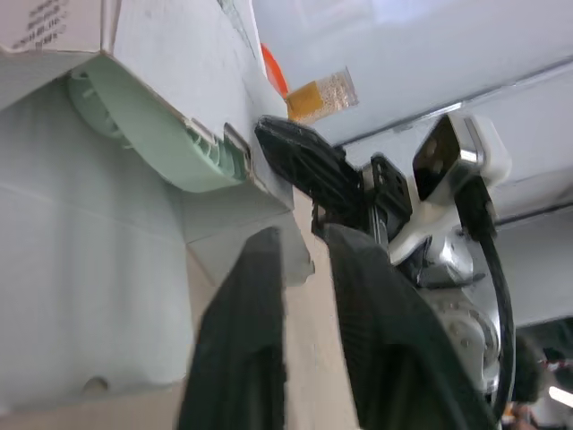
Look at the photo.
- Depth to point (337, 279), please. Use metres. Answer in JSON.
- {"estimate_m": 0.077}
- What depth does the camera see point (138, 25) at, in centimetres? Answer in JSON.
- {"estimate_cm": 10.6}
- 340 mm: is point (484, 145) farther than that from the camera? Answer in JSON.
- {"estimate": false}
